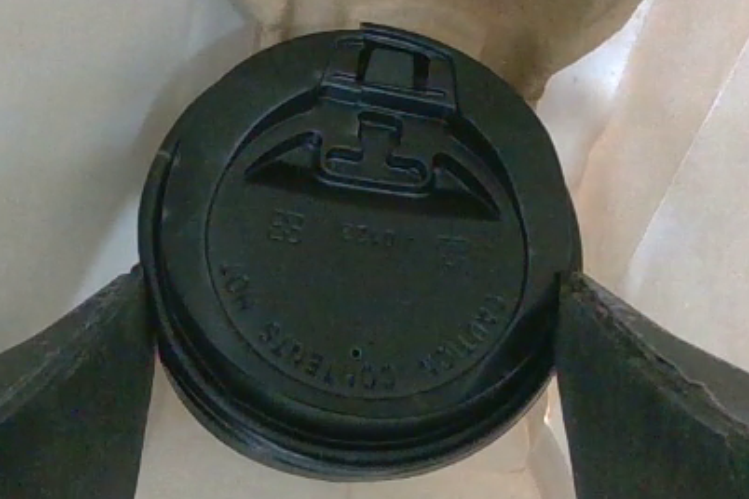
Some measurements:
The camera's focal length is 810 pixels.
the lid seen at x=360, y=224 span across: 3 inches
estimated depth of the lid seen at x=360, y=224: 6 inches
